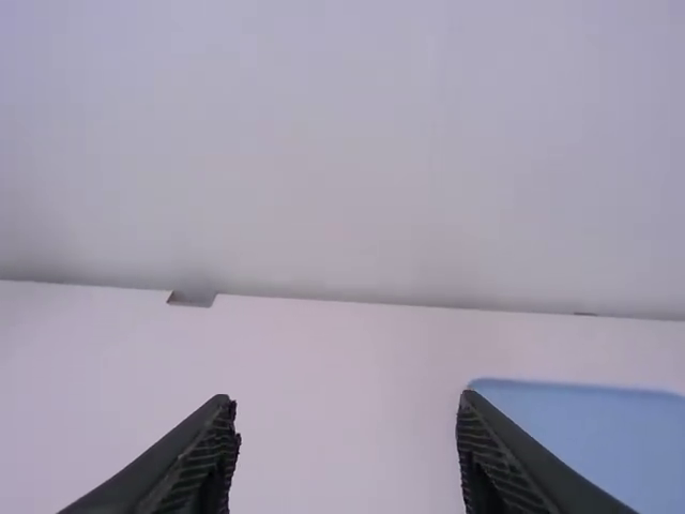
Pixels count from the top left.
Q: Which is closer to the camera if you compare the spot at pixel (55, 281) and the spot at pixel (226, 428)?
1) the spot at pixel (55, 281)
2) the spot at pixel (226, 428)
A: 2)
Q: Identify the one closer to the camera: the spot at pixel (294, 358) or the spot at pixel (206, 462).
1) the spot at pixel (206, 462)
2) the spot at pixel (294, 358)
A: 1)
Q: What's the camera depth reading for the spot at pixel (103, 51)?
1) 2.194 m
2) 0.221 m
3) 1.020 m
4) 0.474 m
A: 4)
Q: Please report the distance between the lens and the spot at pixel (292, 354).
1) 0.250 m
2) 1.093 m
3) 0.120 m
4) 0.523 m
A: 4)
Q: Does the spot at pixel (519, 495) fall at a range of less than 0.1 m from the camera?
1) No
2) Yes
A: 2)
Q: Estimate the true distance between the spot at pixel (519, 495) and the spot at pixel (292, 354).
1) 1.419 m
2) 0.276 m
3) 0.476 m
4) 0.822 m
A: 3)
